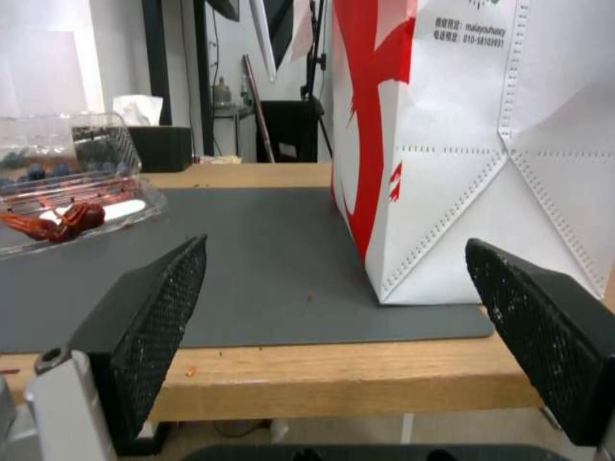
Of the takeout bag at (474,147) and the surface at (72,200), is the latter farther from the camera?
Yes.

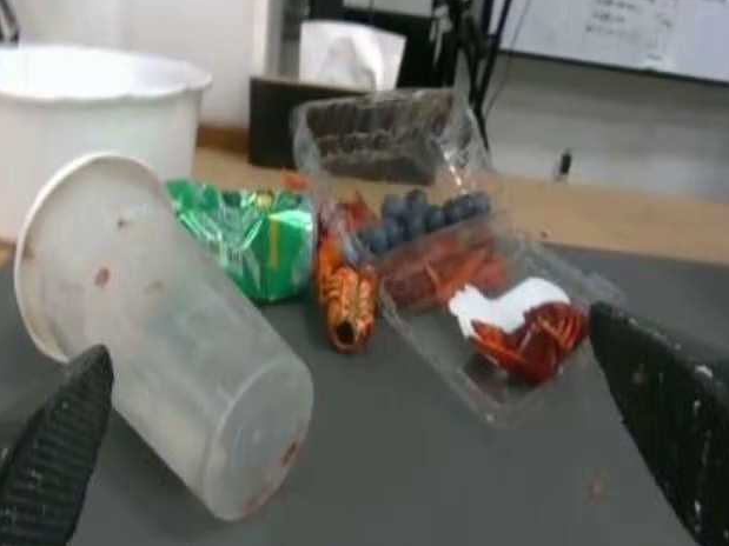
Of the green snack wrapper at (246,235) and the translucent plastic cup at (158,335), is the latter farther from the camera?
No.

